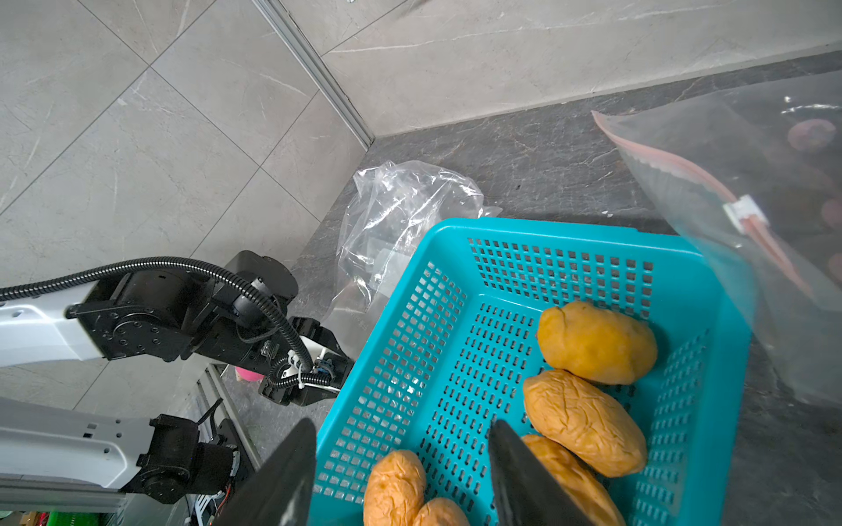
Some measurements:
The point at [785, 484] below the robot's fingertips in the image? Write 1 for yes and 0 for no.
1.

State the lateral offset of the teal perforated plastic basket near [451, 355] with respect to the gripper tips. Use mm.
55 mm right.

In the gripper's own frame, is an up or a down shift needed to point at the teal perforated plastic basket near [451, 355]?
Move the gripper down.

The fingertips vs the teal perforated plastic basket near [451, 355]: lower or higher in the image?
In the image, the fingertips appear lower than the teal perforated plastic basket near [451, 355].

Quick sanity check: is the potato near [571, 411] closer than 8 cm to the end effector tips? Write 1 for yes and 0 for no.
0

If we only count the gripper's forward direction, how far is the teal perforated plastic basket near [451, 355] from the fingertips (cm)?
Around 22.0 cm forward.

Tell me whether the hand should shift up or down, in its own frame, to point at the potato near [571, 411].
You'd move down.

